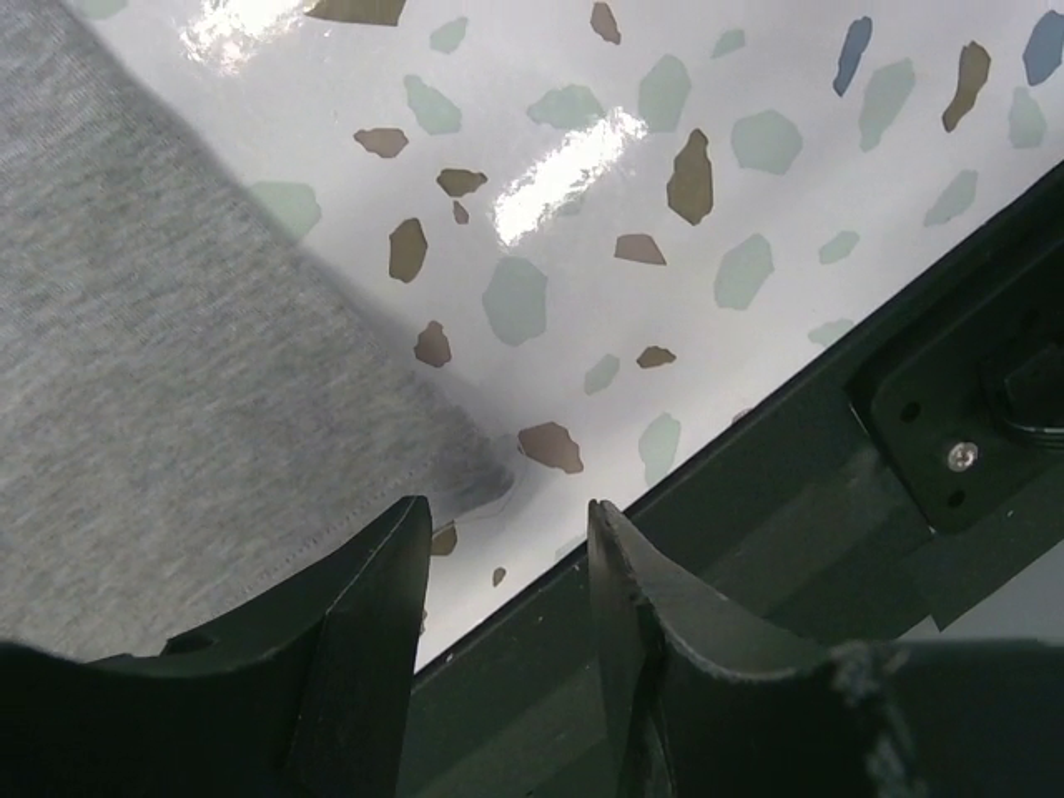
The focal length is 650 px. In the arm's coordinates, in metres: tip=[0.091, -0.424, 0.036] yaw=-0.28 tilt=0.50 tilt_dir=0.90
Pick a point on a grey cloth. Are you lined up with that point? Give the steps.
Grey cloth: at (208, 423)
Spot straight below the gripper: (491, 466)
Error right in the image ≈ -0.066 m
Error up in the image ≈ 0.019 m
Image right, in the arm's axes = (cos(yaw), sin(yaw)) = (cos(-0.28), sin(-0.28)) = (0.961, -0.276)
Image up, in the arm's axes = (-sin(yaw), cos(yaw)) = (0.276, 0.961)
Move = error right · image right + error up · image up = -0.066 · (0.961, -0.276) + 0.019 · (0.276, 0.961) = (-0.058, 0.036) m
New position = tip + move = (0.091, -0.424) + (-0.058, 0.036) = (0.033, -0.388) m
Distance to move = √((-0.058)² + 0.036²) = 0.068 m
Lined up (within 0.02 m)? 0.068 ≥ 0.02, so no
